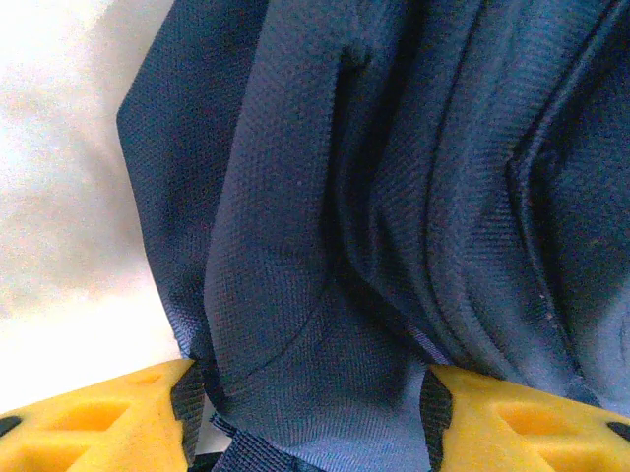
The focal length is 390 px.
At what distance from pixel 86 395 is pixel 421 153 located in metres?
0.076

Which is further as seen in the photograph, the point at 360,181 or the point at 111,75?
the point at 111,75

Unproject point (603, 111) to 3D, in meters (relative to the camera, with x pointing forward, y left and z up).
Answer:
(0.064, -0.049, 0.021)

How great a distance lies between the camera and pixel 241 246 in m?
0.073

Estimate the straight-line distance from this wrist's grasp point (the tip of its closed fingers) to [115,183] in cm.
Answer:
7.5

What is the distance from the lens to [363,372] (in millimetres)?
92

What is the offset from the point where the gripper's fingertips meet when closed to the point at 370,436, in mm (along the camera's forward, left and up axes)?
(3, -15, -15)

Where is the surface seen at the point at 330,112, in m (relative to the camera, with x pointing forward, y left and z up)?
(0.065, -0.004, 0.021)

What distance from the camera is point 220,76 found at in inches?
3.21

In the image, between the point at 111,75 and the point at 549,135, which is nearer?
the point at 549,135

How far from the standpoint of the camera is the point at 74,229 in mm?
103

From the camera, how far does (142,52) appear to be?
102mm

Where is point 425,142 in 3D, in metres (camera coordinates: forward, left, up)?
(0.067, -0.020, 0.017)

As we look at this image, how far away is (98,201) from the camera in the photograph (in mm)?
105

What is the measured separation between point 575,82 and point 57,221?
0.118 meters

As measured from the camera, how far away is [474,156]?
6.6 centimetres

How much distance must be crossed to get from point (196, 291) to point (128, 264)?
35mm

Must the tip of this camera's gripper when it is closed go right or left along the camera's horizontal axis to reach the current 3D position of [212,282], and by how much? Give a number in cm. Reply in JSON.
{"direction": "left", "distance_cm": 2.0}

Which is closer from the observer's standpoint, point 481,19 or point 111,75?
point 481,19

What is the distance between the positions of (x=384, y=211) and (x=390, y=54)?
28 millimetres

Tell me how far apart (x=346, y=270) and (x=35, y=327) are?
0.086m

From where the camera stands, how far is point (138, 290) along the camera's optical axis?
11.8 centimetres

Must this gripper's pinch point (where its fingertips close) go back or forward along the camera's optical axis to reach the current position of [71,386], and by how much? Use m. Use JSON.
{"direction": "forward", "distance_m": 0.020}

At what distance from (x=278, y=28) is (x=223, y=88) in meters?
0.024

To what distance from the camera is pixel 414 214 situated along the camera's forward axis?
0.071 metres
